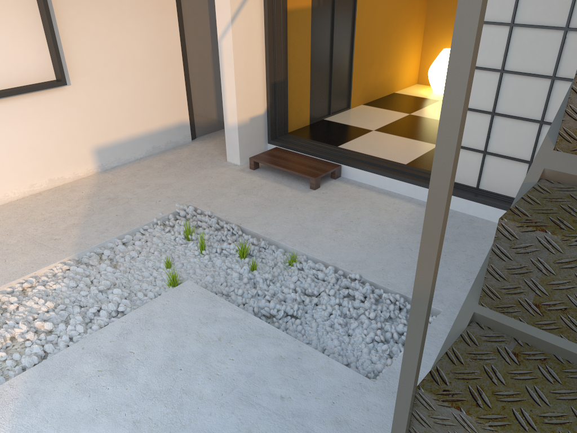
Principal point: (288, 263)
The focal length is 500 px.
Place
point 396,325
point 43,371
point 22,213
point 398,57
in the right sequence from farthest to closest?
point 398,57
point 22,213
point 396,325
point 43,371

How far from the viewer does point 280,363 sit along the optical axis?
7.13 feet

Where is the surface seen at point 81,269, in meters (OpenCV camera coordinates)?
(-1.23, 0.04, 2.96)

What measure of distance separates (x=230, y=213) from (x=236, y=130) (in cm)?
98

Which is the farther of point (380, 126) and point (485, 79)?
point (380, 126)

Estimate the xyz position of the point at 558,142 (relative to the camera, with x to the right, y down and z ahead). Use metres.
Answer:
(0.54, -0.24, 1.00)

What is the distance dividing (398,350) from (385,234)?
43.6 inches

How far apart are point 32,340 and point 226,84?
252 cm

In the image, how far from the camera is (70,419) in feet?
6.31

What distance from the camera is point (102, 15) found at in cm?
378

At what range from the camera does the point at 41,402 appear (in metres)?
2.00

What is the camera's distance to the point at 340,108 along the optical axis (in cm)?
521

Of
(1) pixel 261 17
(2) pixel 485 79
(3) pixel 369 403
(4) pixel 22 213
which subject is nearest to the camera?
(3) pixel 369 403

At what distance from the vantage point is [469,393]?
2.67ft

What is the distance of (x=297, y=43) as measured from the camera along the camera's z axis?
14.2ft

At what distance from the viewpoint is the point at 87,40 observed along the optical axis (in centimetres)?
376

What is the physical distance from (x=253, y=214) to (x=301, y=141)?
119 centimetres

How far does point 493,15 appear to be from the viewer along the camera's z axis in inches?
117

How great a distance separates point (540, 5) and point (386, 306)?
192cm

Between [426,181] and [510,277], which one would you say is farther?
[426,181]

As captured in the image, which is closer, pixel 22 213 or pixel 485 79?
pixel 485 79

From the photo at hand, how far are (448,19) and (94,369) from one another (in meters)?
5.52

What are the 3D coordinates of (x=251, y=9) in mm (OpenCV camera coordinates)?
(-283, -1947, 3820)
